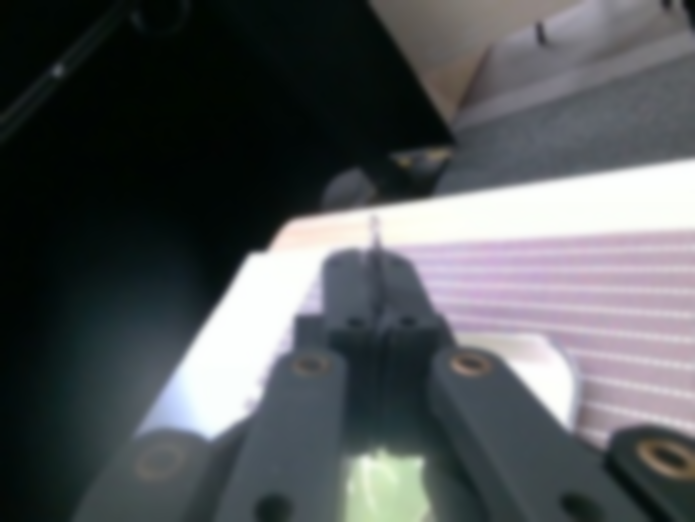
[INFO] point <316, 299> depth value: 17.0 inches
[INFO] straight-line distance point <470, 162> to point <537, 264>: 52.8 inches
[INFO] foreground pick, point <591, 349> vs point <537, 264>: point <591, 349>
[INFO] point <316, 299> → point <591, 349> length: 9.6 inches
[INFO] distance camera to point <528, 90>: 63.0 inches
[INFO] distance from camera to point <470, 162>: 61.5 inches
